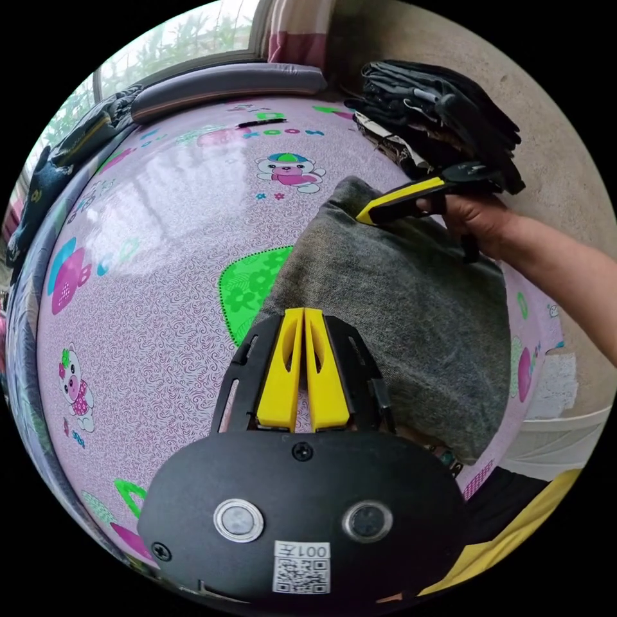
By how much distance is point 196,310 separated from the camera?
0.192 metres

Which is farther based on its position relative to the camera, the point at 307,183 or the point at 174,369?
the point at 307,183

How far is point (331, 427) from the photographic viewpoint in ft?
0.204

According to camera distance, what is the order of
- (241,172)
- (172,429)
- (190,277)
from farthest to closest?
(241,172) > (190,277) > (172,429)

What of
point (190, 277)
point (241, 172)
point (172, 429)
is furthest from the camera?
point (241, 172)

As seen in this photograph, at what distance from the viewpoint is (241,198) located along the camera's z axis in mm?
251

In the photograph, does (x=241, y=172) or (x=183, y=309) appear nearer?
(x=183, y=309)

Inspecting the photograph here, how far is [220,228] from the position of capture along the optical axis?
0.229 meters

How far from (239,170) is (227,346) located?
1.085ft

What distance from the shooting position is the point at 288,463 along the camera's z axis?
0.140ft

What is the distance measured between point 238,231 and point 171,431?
0.279 m

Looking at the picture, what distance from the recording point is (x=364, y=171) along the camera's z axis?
1.117 ft

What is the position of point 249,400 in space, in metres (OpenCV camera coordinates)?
(-0.026, 0.036, 0.067)

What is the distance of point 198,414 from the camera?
16.1 cm

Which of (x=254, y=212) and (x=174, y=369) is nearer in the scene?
(x=174, y=369)

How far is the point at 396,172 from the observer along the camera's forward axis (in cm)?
37.4

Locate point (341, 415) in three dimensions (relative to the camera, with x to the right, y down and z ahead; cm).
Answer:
(1.1, 4.0, 6.4)

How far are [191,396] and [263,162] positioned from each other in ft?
1.393

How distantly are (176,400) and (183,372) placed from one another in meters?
0.035

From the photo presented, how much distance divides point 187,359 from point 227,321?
6.7cm

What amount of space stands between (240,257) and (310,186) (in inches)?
7.77

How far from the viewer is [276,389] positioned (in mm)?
72

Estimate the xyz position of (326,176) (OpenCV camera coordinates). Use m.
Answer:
(0.027, -0.278, 0.306)
